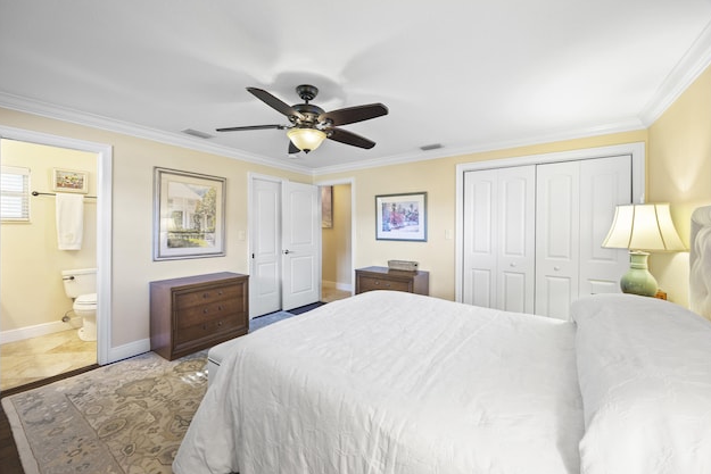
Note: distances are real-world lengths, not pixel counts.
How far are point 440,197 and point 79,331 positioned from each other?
4.72m

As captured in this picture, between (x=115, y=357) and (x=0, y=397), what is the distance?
735mm

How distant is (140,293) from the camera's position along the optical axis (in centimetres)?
313

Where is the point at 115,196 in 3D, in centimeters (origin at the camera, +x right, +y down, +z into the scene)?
(-233, -40, 294)

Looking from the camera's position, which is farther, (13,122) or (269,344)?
(13,122)

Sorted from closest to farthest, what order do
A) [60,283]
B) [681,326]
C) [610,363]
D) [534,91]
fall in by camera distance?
[610,363] < [681,326] < [534,91] < [60,283]

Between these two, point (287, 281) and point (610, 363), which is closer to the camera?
point (610, 363)

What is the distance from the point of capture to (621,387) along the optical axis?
84 centimetres

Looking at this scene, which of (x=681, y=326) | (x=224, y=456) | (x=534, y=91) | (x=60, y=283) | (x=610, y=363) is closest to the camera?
(x=610, y=363)

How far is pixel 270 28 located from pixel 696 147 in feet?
8.63

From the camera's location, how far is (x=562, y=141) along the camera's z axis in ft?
10.6

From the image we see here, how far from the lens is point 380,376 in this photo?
3.99ft

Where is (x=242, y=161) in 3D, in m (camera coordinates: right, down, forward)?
(-1.50, -1.00, 4.03)

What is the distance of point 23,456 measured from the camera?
67.7 inches

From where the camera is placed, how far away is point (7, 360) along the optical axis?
2919 millimetres

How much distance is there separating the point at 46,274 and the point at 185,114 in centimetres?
281

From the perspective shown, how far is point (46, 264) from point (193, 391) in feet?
9.29

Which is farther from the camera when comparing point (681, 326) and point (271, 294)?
point (271, 294)

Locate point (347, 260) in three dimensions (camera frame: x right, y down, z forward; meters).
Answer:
(-0.17, 0.49, 6.28)

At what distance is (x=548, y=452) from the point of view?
2.64 feet

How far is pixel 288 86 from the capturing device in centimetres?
216

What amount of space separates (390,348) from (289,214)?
350 cm

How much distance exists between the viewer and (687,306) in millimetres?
2069
